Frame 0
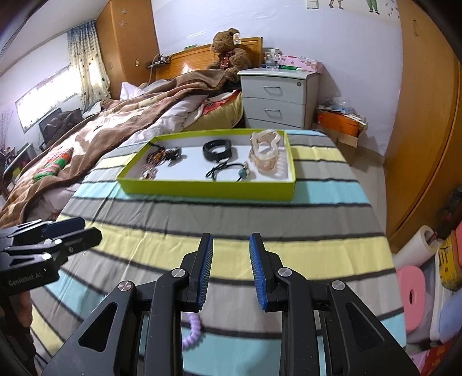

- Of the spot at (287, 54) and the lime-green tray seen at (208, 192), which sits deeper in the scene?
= spot at (287, 54)
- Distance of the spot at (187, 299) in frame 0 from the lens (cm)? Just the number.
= 6.5
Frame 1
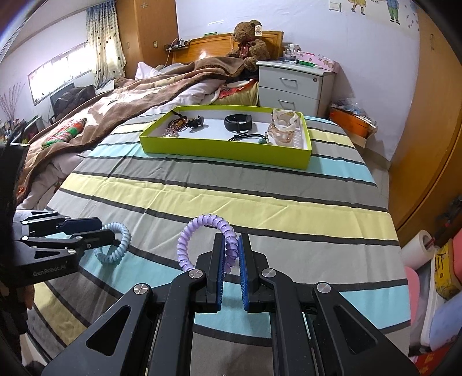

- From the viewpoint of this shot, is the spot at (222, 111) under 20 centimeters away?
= no
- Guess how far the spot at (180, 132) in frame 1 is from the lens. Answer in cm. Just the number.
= 32.0
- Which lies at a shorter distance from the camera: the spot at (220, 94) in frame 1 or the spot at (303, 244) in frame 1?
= spot at (303, 244) in frame 1
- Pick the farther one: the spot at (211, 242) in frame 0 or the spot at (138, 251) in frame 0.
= spot at (138, 251) in frame 0
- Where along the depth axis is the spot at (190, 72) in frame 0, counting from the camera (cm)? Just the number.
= 96.8
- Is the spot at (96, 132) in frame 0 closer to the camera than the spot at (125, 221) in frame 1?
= no
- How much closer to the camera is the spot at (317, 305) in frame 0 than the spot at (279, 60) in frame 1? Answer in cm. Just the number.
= 87.2
